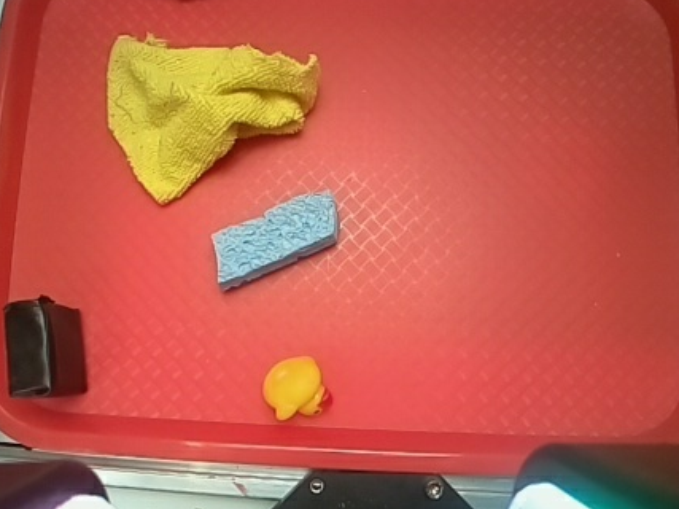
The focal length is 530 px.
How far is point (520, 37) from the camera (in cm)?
32.8
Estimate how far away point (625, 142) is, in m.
0.321
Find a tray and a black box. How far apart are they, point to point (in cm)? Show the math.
Tray: at (528, 236), depth ≈ 31.6 cm
Black box: at (46, 345), depth ≈ 29.3 cm
Offset in the image plane ≈ 29.0 cm
Depth offset = 31.6 - 29.3 = 2.3 cm
Total distance = √(offset in the image plane² + depth offset²) = √(29.0² + 2.3²) = 29.1 cm
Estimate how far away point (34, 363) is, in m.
0.292
